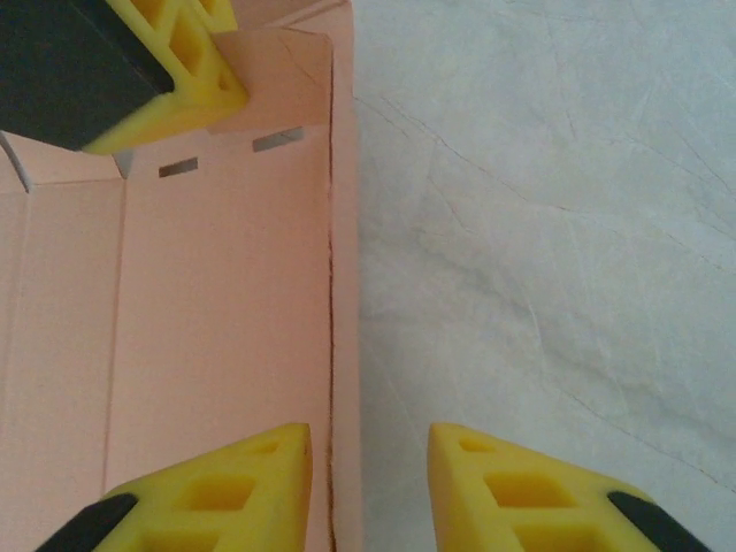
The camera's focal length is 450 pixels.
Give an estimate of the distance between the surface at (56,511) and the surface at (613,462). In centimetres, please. 19.7 cm
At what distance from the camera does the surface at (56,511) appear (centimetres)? 15.4 cm
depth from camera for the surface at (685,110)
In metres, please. 0.187 m
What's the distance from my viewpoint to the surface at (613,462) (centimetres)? 16.2 cm
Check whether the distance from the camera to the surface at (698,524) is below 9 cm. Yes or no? no
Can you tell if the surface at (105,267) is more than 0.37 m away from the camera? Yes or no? no
